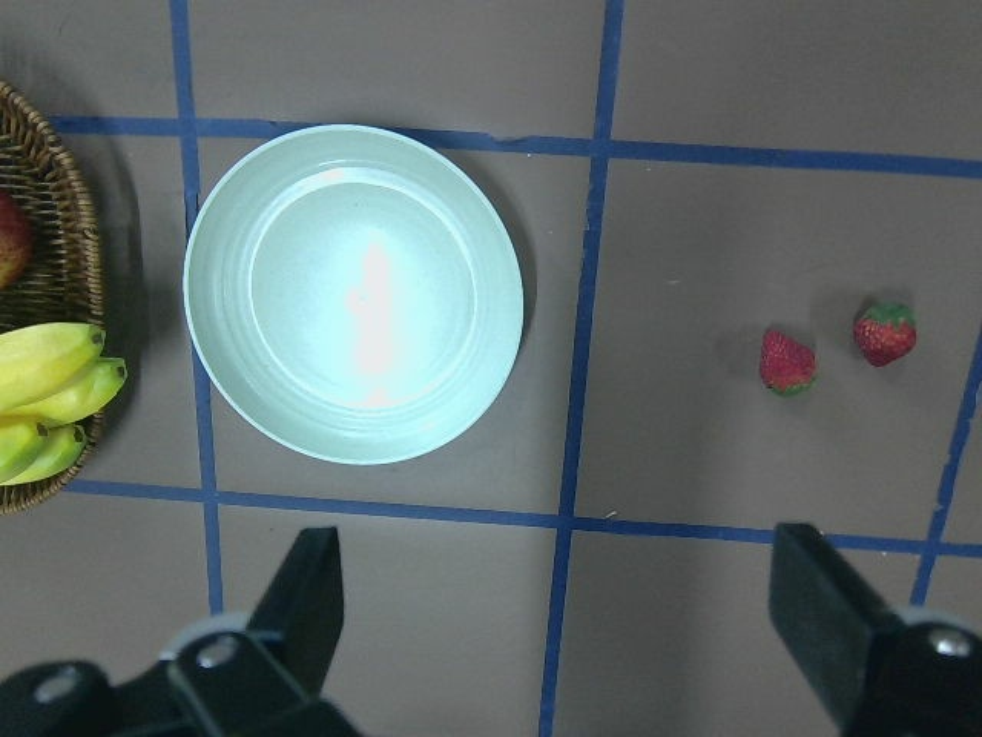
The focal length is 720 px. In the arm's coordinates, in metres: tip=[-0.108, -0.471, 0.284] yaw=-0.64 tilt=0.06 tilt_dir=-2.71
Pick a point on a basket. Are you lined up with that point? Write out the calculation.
Basket: at (59, 287)
Where the gripper would land: (546, 308)
Error right in the picture ≈ -0.295 m
Error up in the picture ≈ 0.019 m
Picture right, in the arm's axes = (cos(yaw), sin(yaw)) = (cos(-0.64), sin(-0.64)) = (0.802, -0.597)
Picture up, in the arm's axes = (-sin(yaw), cos(yaw)) = (0.597, 0.802)
Move = error right × picture right + error up × picture up = -0.295 × (0.802, -0.597) + 0.019 × (0.597, 0.802) = (-0.225, 0.191) m
Target = tip + move = (-0.108, -0.471) + (-0.225, 0.191) = (-0.333, -0.280) m
Distance to move = √((-0.225)² + 0.191²) = 0.295 m
Lined up (within 0.02 m)? 0.295 ≥ 0.02, so no
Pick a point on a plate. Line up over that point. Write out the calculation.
Plate: at (353, 280)
Where the gripper would land: (546, 308)
Error right in the picture ≈ -0.114 m
Error up in the picture ≈ 0.020 m
Picture right, in the arm's axes = (cos(yaw), sin(yaw)) = (cos(-0.64), sin(-0.64)) = (0.802, -0.597)
Picture up, in the arm's axes = (-sin(yaw), cos(yaw)) = (0.597, 0.802)
Move = error right × picture right + error up × picture up = -0.114 × (0.802, -0.597) + 0.020 × (0.597, 0.802) = (-0.079, 0.084) m
Target = tip + move = (-0.108, -0.471) + (-0.079, 0.084) = (-0.187, -0.387) m
Distance to move = √((-0.079)² + 0.084²) = 0.115 m
Already lined up (within 0.02 m)? 0.115 ≥ 0.02, so no
